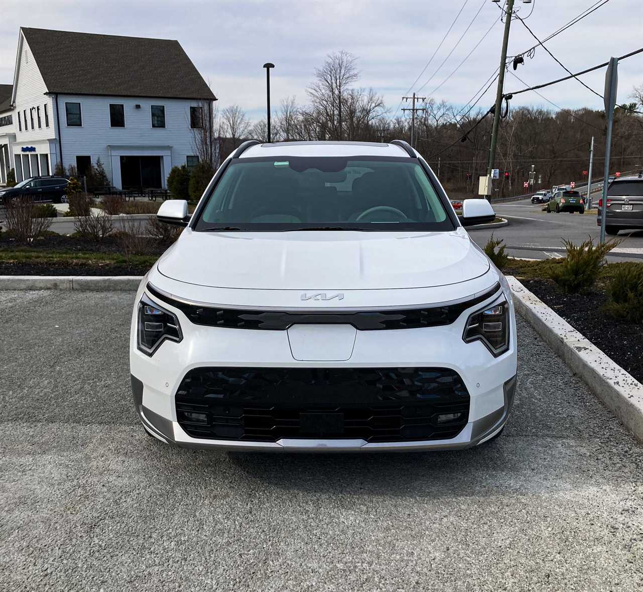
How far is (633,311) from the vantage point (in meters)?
5.62

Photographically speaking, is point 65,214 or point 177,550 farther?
point 65,214

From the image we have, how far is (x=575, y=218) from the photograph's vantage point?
29031 mm

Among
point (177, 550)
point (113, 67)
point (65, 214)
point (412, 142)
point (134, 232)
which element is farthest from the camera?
point (412, 142)

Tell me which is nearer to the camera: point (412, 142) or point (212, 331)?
point (212, 331)

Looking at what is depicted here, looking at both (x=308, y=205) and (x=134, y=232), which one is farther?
(x=134, y=232)

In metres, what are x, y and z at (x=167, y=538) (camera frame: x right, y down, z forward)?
(-0.68, 1.07, 2.81)

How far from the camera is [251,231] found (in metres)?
4.05

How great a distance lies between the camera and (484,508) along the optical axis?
3.05 meters

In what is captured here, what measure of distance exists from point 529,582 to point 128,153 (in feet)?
149

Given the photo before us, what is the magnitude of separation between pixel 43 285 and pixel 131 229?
304cm

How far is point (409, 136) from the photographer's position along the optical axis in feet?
248

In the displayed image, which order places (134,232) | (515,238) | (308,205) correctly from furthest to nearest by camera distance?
(515,238) → (134,232) → (308,205)

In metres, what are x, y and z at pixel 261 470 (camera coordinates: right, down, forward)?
(-0.33, 0.95, 3.45)

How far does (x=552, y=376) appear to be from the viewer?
4.90 meters

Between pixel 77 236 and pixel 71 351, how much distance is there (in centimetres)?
783

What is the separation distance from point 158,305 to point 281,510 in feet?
3.84

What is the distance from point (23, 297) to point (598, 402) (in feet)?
22.3

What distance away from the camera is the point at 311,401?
289cm

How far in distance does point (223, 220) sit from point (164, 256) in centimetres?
62

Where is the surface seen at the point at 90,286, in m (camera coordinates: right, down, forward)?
(-3.05, -0.12, 8.37)

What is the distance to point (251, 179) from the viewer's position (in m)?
4.71

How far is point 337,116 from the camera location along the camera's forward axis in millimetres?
63031
